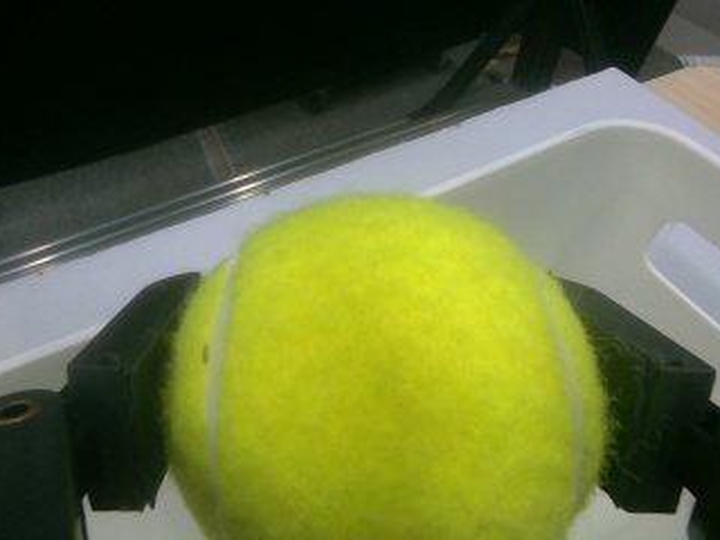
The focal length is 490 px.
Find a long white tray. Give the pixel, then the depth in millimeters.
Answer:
(565, 190), 166 millimeters

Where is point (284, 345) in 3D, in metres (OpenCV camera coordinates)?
(-0.009, 0.009, 0.060)

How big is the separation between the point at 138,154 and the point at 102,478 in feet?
4.388

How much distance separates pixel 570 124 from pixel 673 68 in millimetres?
1526

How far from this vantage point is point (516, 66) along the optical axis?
138.3 centimetres

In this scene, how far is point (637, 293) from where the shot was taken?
17.7 centimetres

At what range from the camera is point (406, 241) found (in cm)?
6.7

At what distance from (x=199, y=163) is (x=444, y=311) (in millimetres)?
1279

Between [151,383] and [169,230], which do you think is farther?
[169,230]

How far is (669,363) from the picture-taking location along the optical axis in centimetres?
7.2

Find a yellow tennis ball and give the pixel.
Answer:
(385, 370)

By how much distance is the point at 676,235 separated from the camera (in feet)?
0.834

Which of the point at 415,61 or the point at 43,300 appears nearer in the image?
the point at 43,300

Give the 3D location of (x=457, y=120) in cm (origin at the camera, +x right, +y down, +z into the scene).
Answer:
(26.1, -40.5, 134.6)

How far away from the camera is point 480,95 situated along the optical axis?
140.3 centimetres

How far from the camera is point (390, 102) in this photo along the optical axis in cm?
140.6

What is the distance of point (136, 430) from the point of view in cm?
6.4

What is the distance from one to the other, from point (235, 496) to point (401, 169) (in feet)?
0.771

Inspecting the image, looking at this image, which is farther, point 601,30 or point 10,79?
point 601,30
